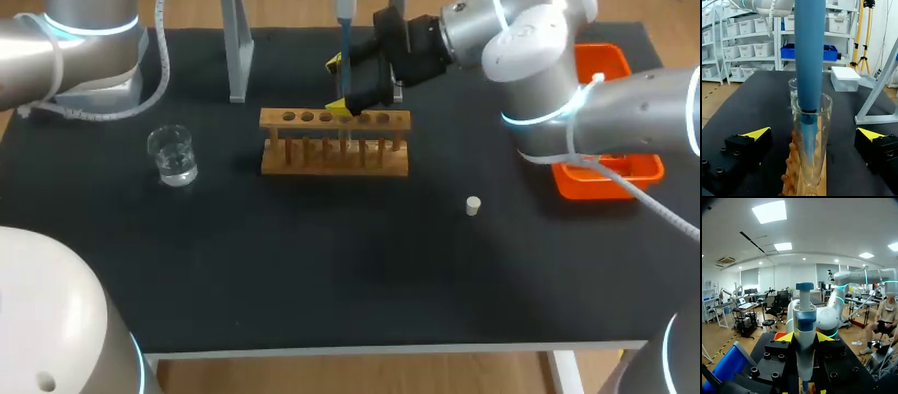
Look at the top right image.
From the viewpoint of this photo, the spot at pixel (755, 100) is 0.4 m away.
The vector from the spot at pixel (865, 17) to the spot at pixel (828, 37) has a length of 0.9 m.
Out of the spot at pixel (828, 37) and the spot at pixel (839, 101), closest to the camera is the spot at pixel (839, 101).
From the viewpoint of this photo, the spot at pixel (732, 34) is 1.7 m away.
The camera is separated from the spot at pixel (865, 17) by 1.6 m.
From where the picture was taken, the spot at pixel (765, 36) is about 2.0 m away.
